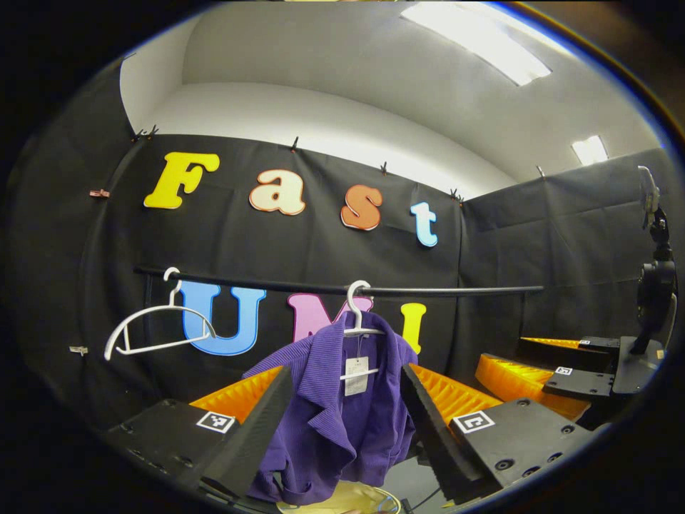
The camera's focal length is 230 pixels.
which of the purple jacket located at [326, 421] and the black rail located at [447, 291] does the camera see from farther away Answer: The black rail
which of the spot at [485, 135] and the spot at [287, 268] does the camera see from farther away Answer: The spot at [485, 135]
which of the spot at [425, 203] and the spot at [273, 315] does the camera see from farther away Answer: The spot at [425, 203]
